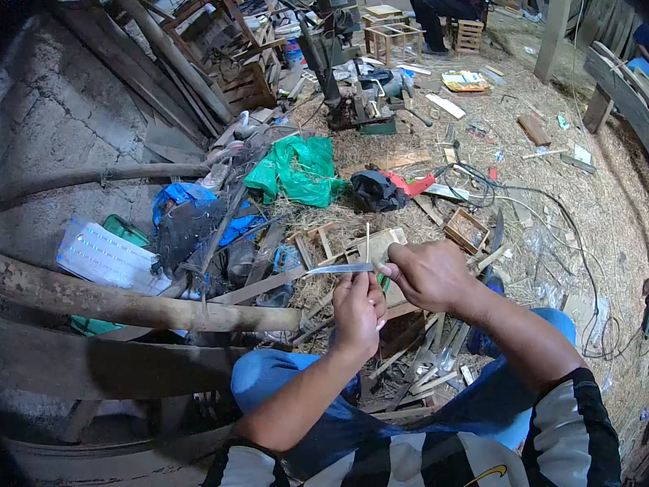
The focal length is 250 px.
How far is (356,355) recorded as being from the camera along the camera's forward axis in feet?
0.94

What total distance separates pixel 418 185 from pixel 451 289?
674 millimetres

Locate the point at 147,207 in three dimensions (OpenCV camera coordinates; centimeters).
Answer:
(-88.6, -18.5, 101.0)

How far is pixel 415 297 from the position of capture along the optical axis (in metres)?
0.29

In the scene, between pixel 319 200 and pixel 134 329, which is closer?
pixel 134 329

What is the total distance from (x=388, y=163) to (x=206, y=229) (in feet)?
2.47

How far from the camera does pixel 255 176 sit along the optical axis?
0.86 metres

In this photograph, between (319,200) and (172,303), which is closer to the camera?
(172,303)

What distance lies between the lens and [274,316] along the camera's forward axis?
0.78 metres

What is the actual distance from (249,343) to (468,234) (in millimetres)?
938

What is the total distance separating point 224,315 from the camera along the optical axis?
24.81 inches

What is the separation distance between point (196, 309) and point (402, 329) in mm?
623

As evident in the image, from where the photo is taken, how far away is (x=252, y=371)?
1.256ft

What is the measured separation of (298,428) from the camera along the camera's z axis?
0.28m

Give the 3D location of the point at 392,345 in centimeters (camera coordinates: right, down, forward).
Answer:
(21.9, 33.1, 74.6)

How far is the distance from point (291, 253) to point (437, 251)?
2.243 feet

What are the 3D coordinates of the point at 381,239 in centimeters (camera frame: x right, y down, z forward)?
(16.0, -1.1, 69.6)

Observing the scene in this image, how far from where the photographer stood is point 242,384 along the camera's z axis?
0.37m

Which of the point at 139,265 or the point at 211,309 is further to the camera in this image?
the point at 139,265

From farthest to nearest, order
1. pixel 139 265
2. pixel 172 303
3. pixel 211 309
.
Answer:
1. pixel 139 265
2. pixel 211 309
3. pixel 172 303

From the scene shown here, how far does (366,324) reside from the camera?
0.29m

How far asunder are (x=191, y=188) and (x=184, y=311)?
65.9 cm

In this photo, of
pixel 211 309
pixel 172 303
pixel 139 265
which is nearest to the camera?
pixel 172 303
